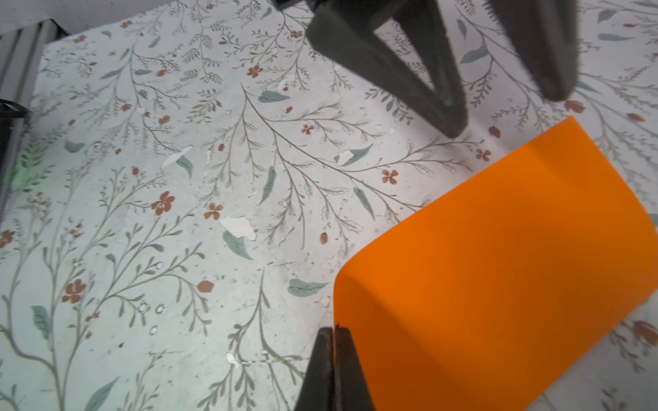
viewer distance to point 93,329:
7 inches.
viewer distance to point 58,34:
16 inches.
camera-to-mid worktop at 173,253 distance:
7 inches.
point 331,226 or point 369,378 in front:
Point 369,378.
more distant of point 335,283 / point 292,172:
Point 292,172.
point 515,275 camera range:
6 inches.
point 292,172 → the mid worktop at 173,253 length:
4 inches.
